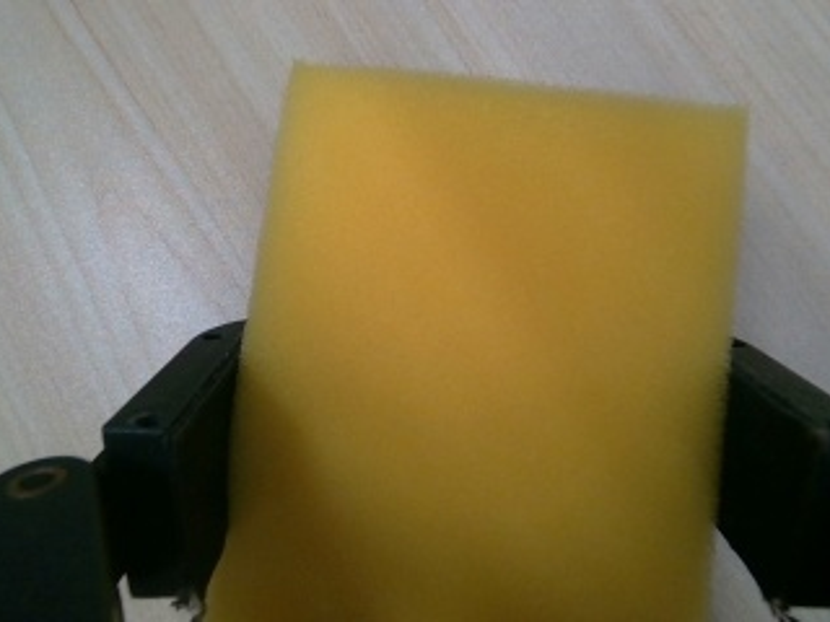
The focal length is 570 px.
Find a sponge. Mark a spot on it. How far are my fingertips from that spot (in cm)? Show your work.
Where the fingertips would meet: pixel (450, 343), depth ≈ 11.2 cm
Sponge: pixel (494, 338), depth ≈ 7.9 cm
Ahead = object depth - fingertip depth = 7.9 - 11.2 = -3.3 cm
Right of the fingertips ≈ 0.3 cm
Down from the fingertips ≈ -0.3 cm
Total distance = sqrt(ahead^2 + right^2 + down^2) = sqrt((-3.3)^2 + 0.3^2 + (-0.3)^2) = 3.3 cm
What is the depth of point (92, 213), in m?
0.12
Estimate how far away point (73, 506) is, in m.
0.06
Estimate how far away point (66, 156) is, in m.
0.12
